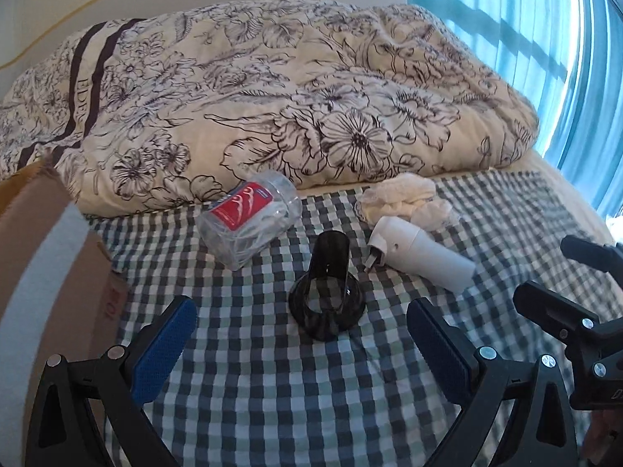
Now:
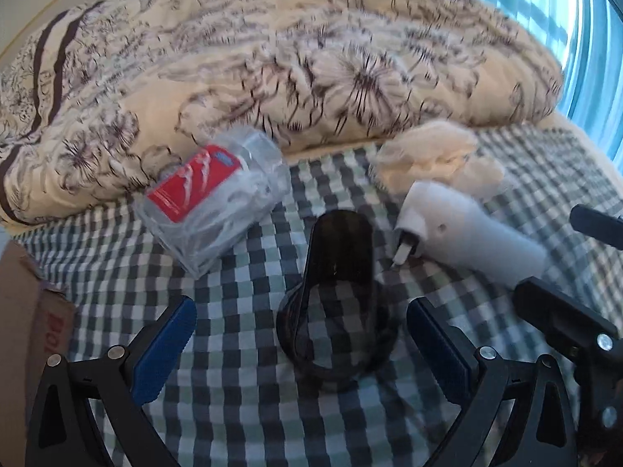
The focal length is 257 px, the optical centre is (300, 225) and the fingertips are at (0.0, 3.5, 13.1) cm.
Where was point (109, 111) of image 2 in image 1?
[161, 137]
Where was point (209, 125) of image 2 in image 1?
[245, 164]
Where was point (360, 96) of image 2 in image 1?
[354, 152]
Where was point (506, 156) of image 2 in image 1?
[466, 197]
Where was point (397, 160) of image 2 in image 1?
[374, 201]
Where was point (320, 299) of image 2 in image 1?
[316, 287]
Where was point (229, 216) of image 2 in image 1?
[261, 230]
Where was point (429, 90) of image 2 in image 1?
[408, 146]
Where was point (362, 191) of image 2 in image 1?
[349, 220]
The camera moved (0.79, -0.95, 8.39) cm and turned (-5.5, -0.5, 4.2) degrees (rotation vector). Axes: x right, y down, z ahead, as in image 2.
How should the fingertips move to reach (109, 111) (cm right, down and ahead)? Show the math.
Same point in image 1: (161, 137)
Lens distortion: too large to triangulate
Depth by eye ≈ 18.8 cm
Right of the camera ≈ -19.5 cm
Down from the camera ≈ -11.7 cm
Offset = (right, down, depth) − fingertips = (-19.5, -11.7, 18.8) − (0.0, 3.5, 13.1) = (-19.5, -15.2, 5.7) cm
Between the fingers? no
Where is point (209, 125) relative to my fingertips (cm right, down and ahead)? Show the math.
Same point in image 1: (245, 164)
Lens distortion: too large to triangulate
Depth by eye ≈ 18.1 cm
Right of the camera ≈ -7.1 cm
Down from the camera ≈ -7.8 cm
Offset = (right, down, depth) − fingertips = (-7.1, -7.8, 18.1) − (0.0, 3.5, 13.1) = (-7.1, -11.3, 5.0) cm
Between the fingers? no
